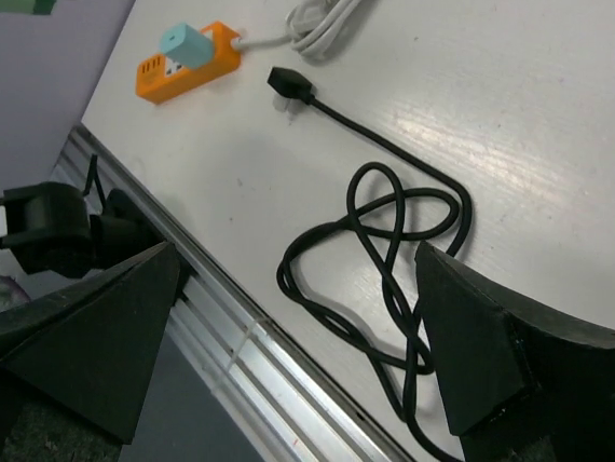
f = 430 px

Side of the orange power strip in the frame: left.
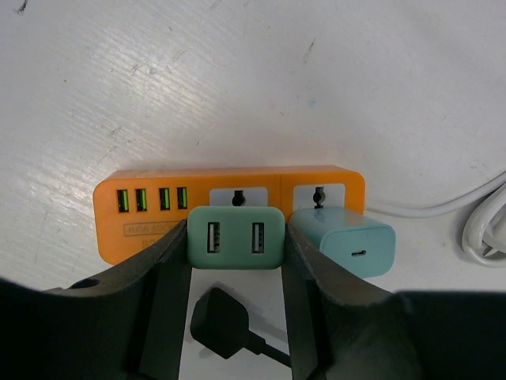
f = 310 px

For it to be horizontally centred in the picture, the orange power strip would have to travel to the right.
